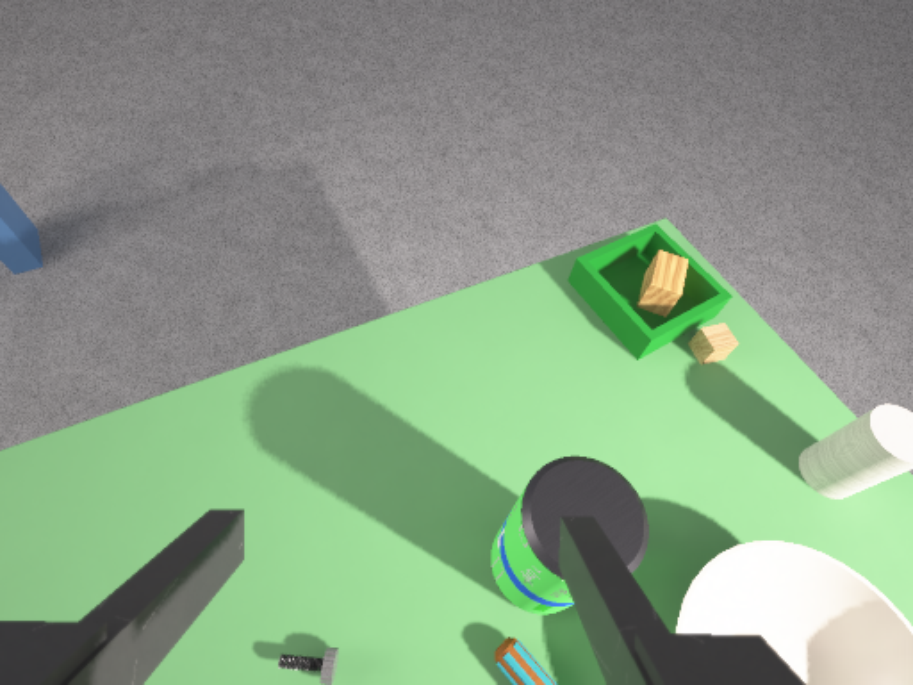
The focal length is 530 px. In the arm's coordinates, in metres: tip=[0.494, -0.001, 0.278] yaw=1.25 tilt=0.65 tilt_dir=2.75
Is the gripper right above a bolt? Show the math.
Bolt: pixel (312, 664)
Going straight down, the gripper lands at: (404, 632)
Gap right in the image ≈ -0.053 m
Gap up in the image ≈ -0.019 m
Image right, in the arm's axes = (cos(yaw), sin(yaw)) = (cos(1.25), sin(1.25)) = (0.315, 0.949)
Image up, in the arm's axes = (-sin(yaw), cos(yaw)) = (-0.949, 0.315)
Move = gap right × image right + gap up × image up = -0.053 × (0.315, 0.949) + (-0.019) × (-0.949, 0.315) = (0.001, -0.056) m
Target = tip + move = (0.494, -0.001) + (0.001, -0.056) = (0.495, -0.057) m
Length of the move = √(0.001² + (-0.056)²) = 0.056 m
Lined up (within 0.02 m)? 0.056 ≥ 0.02, so no
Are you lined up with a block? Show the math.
Block: pixel (712, 343)
Going straight down, the gripper lands at: (404, 632)
Gap right in the image ≈ 0.248 m
Gap up in the image ≈ 0.223 m
Image right, in the arm's axes = (cos(yaw), sin(yaw)) = (cos(1.25), sin(1.25)) = (0.315, 0.949)
Image up, in the arm's axes = (-sin(yaw), cos(yaw)) = (-0.949, 0.315)
Move = gap right × image right + gap up × image up = 0.248 × (0.315, 0.949) + 0.223 × (-0.949, 0.315) = (-0.134, 0.306) m
Target = tip + move = (0.494, -0.001) + (-0.134, 0.306) = (0.360, 0.305) m
Length of the move = √((-0.134)² + 0.306²) = 0.334 m
Lined up (within 0.02 m)? 0.334 ≥ 0.02, so no
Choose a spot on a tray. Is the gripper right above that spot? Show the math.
Tray: pixel (628, 280)
Going straight down, the gripper lands at: (404, 632)
Gap right in the image ≈ 0.195 m
Gap up in the image ≈ 0.306 m
Image right, in the arm's axes = (cos(yaw), sin(yaw)) = (cos(1.25), sin(1.25)) = (0.315, 0.949)
Image up, in the arm's axes = (-sin(yaw), cos(yaw)) = (-0.949, 0.315)
Move = gap right × image right + gap up × image up = 0.195 × (0.315, 0.949) + 0.306 × (-0.949, 0.315) = (-0.229, 0.281) m
Target = tip + move = (0.494, -0.001) + (-0.229, 0.281) = (0.265, 0.280) m
Length of the move = √((-0.229)² + 0.281²) = 0.362 m
Lined up (within 0.02 m)? 0.362 ≥ 0.02, so no
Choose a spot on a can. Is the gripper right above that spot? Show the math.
Can: pixel (537, 528)
Going straight down, the gripper lands at: (404, 632)
Gap right in the image ≈ 0.063 m
Gap up in the image ≈ 0.038 m
Image right, in the arm's axes = (cos(yaw), sin(yaw)) = (cos(1.25), sin(1.25)) = (0.315, 0.949)
Image up, in the arm's axes = (-sin(yaw), cos(yaw)) = (-0.949, 0.315)
Move = gap right × image right + gap up × image up = 0.063 × (0.315, 0.949) + 0.038 × (-0.949, 0.315) = (-0.016, 0.072) m
Target = tip + move = (0.494, -0.001) + (-0.016, 0.072) = (0.478, 0.071) m
Length of the move = √((-0.016)² + 0.072²) = 0.074 m
Lined up (within 0.02 m)? 0.074 ≥ 0.02, so no
